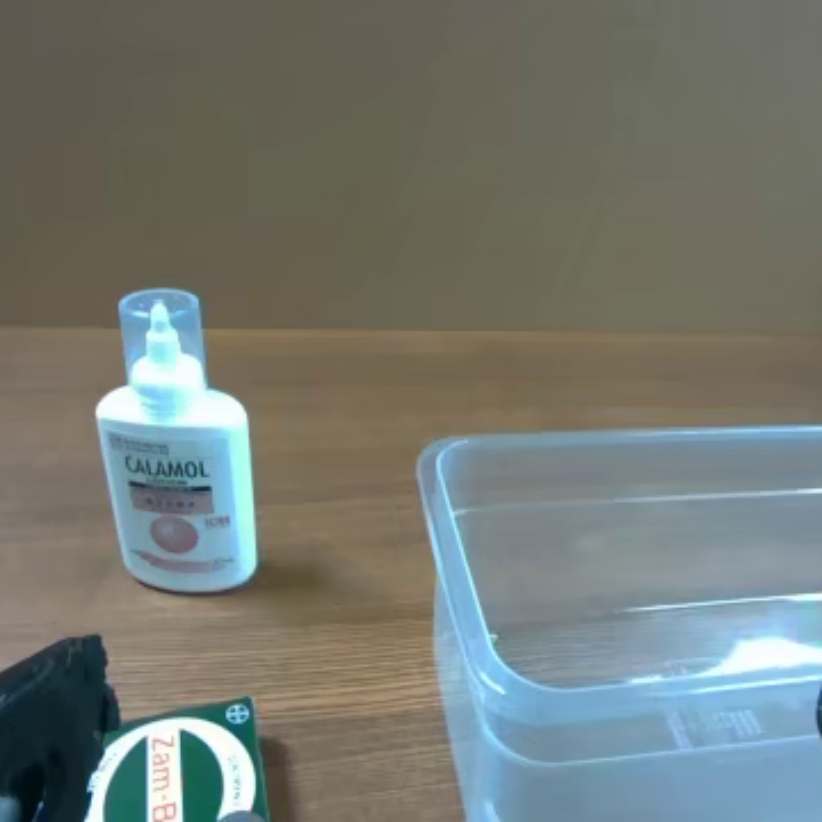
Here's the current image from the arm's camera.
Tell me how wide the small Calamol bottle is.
2.4 inches.

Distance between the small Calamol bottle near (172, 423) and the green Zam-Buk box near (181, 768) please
5.0 inches.

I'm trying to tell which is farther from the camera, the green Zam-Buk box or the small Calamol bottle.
The small Calamol bottle.

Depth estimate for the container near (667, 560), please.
13.7 inches.

